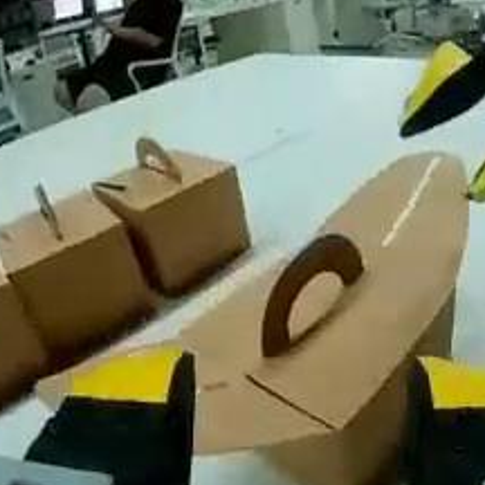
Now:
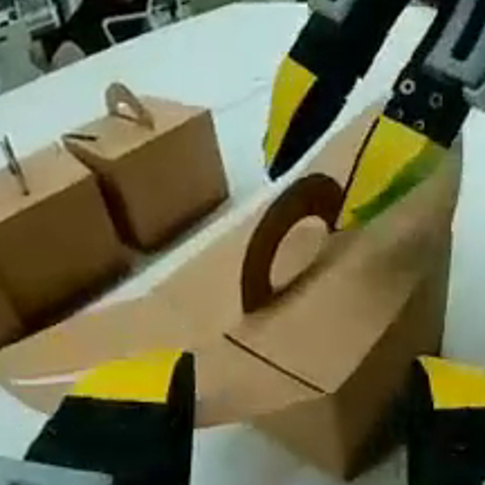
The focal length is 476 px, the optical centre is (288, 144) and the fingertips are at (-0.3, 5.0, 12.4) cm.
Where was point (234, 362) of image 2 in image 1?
[253, 400]
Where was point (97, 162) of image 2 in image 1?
[127, 212]
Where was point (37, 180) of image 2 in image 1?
[69, 226]
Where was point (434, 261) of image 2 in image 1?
[439, 310]
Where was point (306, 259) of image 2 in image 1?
[323, 308]
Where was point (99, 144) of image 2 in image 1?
[128, 194]
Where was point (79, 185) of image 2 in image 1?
[110, 232]
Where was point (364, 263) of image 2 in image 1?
[376, 313]
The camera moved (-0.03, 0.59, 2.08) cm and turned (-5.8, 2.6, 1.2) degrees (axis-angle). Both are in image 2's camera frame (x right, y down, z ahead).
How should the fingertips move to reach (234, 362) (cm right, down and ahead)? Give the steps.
Match in image 1: (253, 400)
Lens distortion: too large to triangulate
Depth by eye ≈ 15.2 cm
Right of the camera ≈ -1.9 cm
Down from the camera ≈ 7.6 cm
From the fingertips = (right, down, depth) − fingertips = (-1.9, 7.6, 15.2) − (-0.3, 5.0, 12.4) = (-1.6, 2.6, 2.8) cm
Between the fingers? no
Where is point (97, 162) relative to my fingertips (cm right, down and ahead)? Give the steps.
Match in image 1: (127, 212)
Lens distortion: too large to triangulate
Depth by eye ≈ 33.1 cm
Right of the camera ≈ -14.1 cm
Down from the camera ≈ 1.4 cm
From the fingertips = (right, down, depth) − fingertips = (-14.1, 1.4, 33.1) − (-0.3, 5.0, 12.4) = (-13.8, -3.6, 20.7) cm
Between the fingers? no
